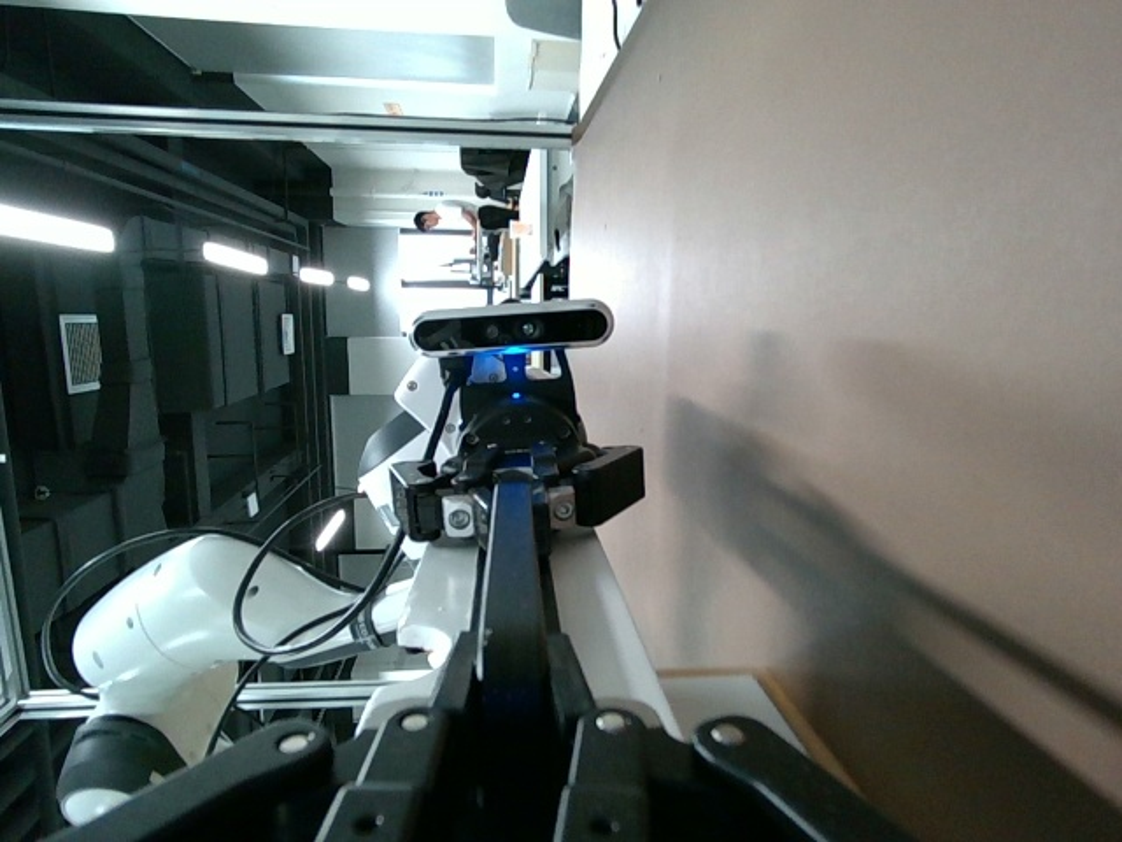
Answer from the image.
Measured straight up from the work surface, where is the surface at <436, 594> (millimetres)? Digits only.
185
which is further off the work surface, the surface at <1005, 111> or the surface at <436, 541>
surface at <436, 541>
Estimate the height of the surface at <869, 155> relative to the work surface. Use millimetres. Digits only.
0
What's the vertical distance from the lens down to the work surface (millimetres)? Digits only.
165
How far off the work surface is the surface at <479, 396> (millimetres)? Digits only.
170
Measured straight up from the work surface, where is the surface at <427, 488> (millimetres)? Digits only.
191
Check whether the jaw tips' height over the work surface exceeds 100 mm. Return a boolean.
true
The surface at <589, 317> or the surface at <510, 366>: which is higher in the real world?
surface at <510, 366>
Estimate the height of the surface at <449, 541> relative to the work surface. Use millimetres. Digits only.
182
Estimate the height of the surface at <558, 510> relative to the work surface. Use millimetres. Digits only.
138
